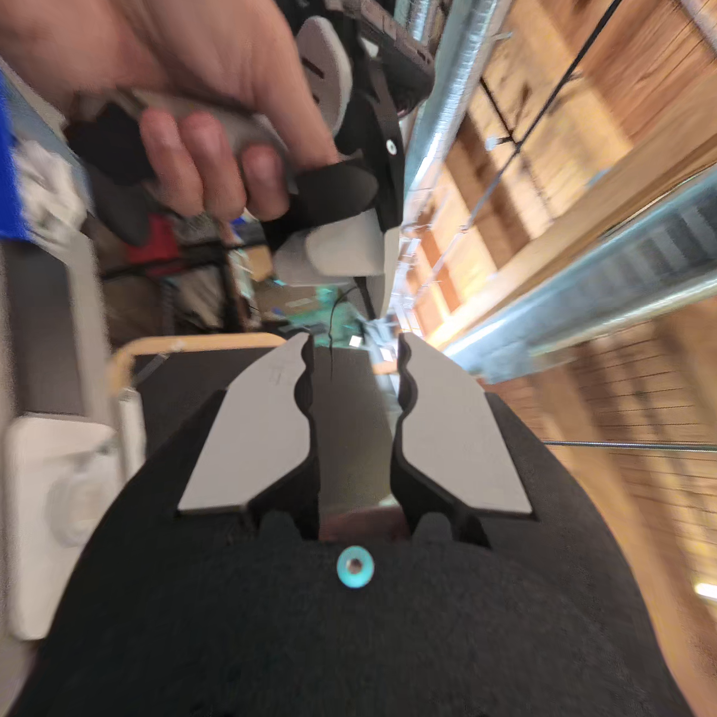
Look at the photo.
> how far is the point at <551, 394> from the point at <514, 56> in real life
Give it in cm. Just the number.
305
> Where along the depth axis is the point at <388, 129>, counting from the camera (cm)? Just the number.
14
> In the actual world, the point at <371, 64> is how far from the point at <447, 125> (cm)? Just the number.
363
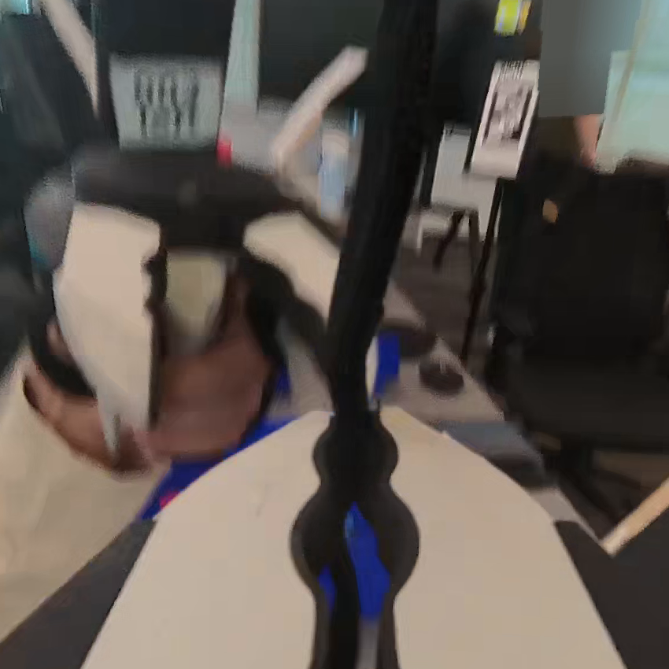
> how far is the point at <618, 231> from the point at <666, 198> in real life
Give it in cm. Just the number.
15
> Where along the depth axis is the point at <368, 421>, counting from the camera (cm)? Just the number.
12
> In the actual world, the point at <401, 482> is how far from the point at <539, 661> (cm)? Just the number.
4
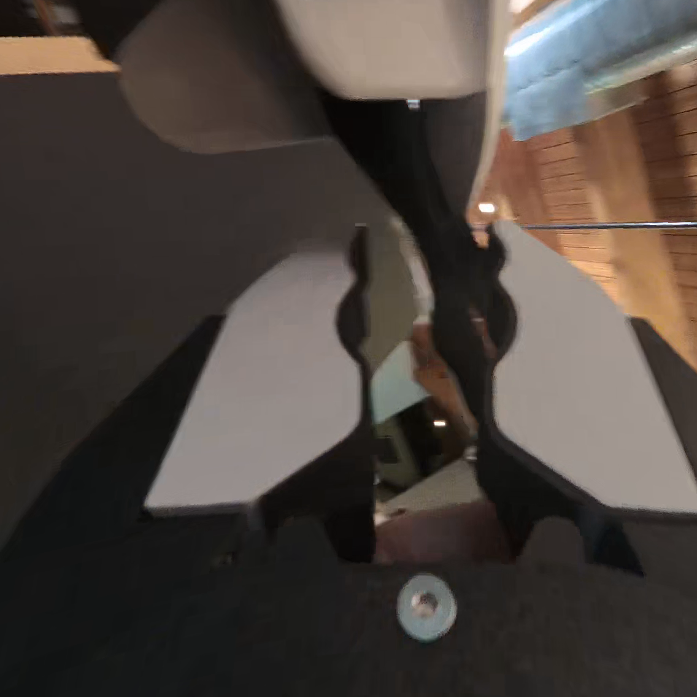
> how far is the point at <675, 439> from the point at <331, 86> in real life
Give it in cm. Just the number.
7
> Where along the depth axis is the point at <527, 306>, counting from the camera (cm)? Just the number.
9
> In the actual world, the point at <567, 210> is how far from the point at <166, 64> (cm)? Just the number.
440
